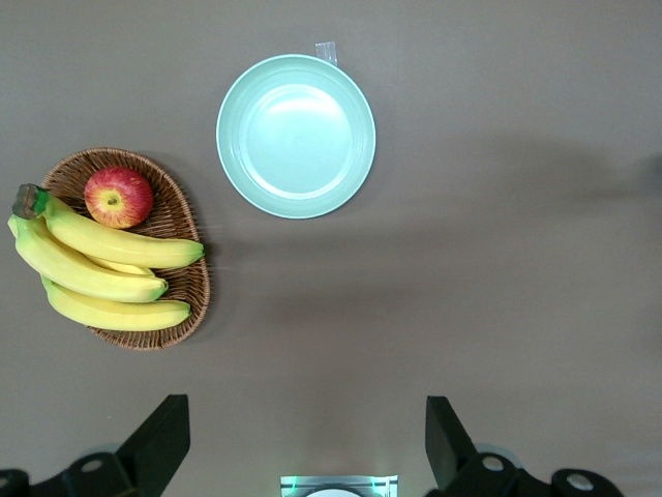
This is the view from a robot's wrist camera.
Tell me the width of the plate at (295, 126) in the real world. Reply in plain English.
196 millimetres or so.
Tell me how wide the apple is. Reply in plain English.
I'd estimate 75 millimetres.
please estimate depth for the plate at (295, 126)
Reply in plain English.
Close to 509 millimetres.
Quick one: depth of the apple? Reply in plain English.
Somewhere near 473 millimetres.
